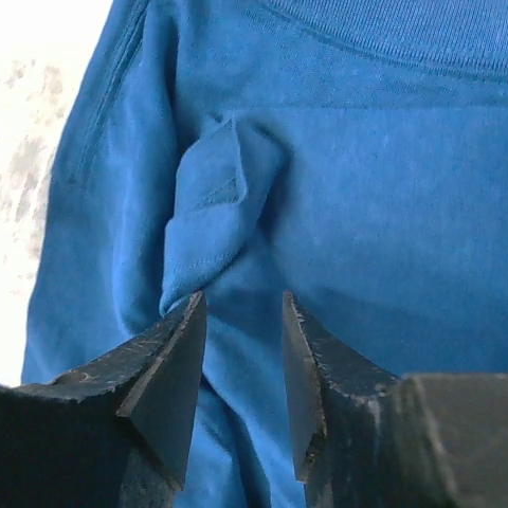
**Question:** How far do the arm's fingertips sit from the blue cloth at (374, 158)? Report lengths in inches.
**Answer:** 2.7

